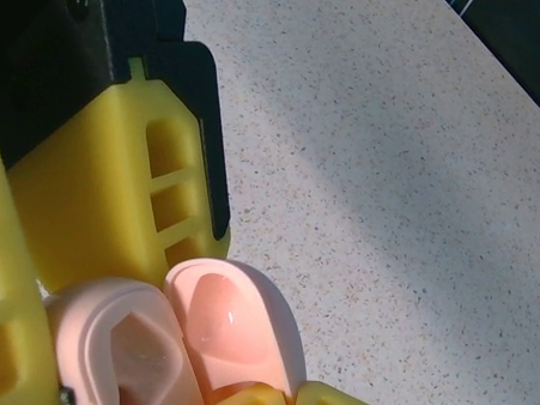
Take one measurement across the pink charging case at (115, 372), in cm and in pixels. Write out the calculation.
Physical size ≈ 2.1 cm
Edge pixels: (64, 389), (185, 350)
Size in pixels = √((185 − 64)² + (389 − 350)²) = 127 px
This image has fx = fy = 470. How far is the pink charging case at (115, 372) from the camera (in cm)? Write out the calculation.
Distance from the camera = focal length × physical size ÷ size in pixels = 470 × 2.1 ÷ 127 = 7.8 cm
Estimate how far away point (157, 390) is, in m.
0.08
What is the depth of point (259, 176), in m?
0.42
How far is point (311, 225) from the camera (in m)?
0.42
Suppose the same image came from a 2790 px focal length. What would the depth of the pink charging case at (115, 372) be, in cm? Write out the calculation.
Distance from the camera = focal length × physical size ÷ size in pixels = 2790 × 2.1 ÷ 127 = 46.1 cm
